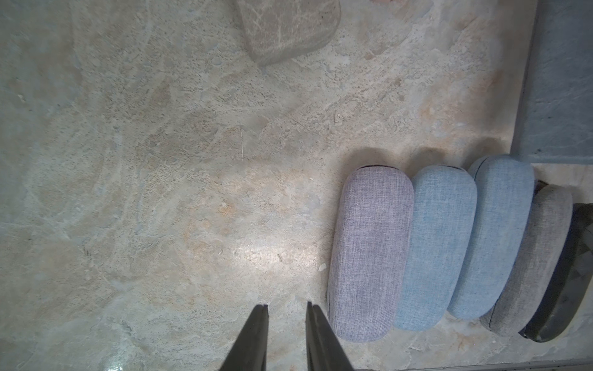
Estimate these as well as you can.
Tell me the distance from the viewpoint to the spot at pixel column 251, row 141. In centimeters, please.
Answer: Close to 17.5 cm.
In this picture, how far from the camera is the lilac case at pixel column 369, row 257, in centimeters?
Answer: The lilac case at pixel column 369, row 257 sits about 17.9 cm away.
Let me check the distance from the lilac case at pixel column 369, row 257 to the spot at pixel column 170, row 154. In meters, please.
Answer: They're about 0.184 m apart.
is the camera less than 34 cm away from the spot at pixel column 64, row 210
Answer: yes
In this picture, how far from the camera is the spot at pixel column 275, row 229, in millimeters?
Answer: Estimated at 194 mm.
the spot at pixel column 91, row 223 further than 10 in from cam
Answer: no
